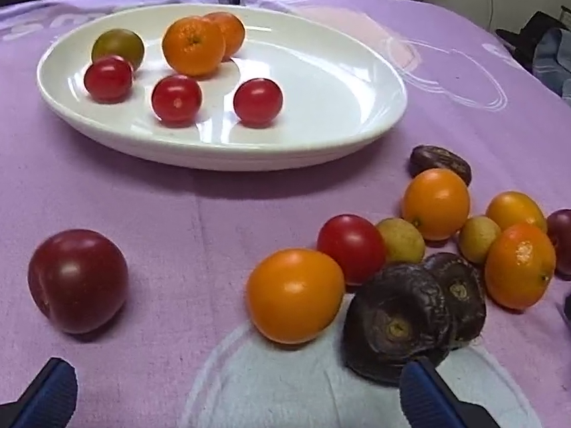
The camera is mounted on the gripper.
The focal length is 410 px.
From the image, the width of the red tomato at pixel x=260, y=100 is estimated at 2.9 centimeters.
The real-world width of the orange tomato at pixel x=296, y=288 is close to 3.6 centimeters.
Comparing how far the white plate and the red tomato at pixel x=260, y=100 are from the camera, the farther is the white plate.
